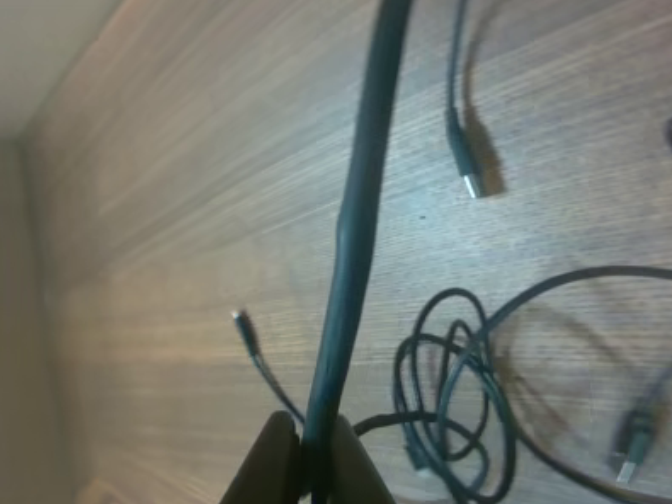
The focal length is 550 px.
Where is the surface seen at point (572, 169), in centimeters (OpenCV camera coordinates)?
(10.7, -3.8, 25.4)

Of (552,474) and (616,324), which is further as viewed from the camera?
(552,474)

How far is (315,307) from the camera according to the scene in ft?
1.29

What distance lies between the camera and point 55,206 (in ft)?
2.54

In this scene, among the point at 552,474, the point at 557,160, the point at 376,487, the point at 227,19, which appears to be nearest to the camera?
the point at 376,487

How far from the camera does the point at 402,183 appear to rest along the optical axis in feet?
1.06

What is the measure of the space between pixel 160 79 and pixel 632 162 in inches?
16.72

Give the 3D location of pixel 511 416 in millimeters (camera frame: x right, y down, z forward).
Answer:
(91, 85, 292)

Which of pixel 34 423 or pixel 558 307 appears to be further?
pixel 34 423

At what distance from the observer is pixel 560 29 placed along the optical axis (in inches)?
9.82

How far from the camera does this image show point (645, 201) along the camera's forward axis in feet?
0.77

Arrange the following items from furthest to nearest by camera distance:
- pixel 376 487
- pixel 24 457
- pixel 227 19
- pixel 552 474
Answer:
1. pixel 24 457
2. pixel 227 19
3. pixel 552 474
4. pixel 376 487

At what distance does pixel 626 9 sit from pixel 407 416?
0.24 meters

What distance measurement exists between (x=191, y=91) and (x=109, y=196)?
0.22 m

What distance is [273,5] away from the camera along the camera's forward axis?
38.8cm

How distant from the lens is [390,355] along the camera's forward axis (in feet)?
1.14

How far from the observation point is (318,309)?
38.9cm

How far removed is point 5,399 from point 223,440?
0.52 metres

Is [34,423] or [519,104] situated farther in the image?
[34,423]

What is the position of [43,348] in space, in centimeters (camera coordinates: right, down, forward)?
(-47.1, 15.5, 86.8)

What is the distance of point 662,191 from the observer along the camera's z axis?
0.23 metres

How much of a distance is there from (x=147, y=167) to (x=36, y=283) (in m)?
0.46

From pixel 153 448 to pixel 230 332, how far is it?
240 millimetres
